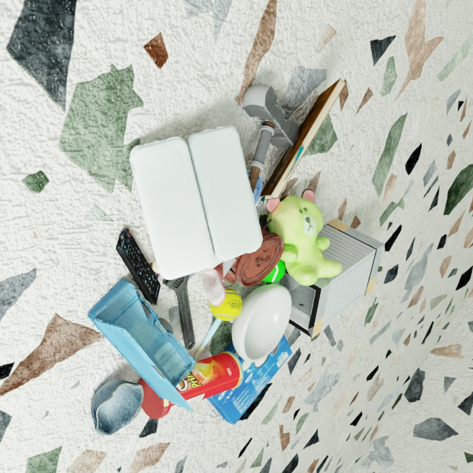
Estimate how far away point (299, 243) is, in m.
1.196
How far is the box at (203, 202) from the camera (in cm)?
92.1
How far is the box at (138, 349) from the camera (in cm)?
100.6
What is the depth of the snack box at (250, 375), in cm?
142.9
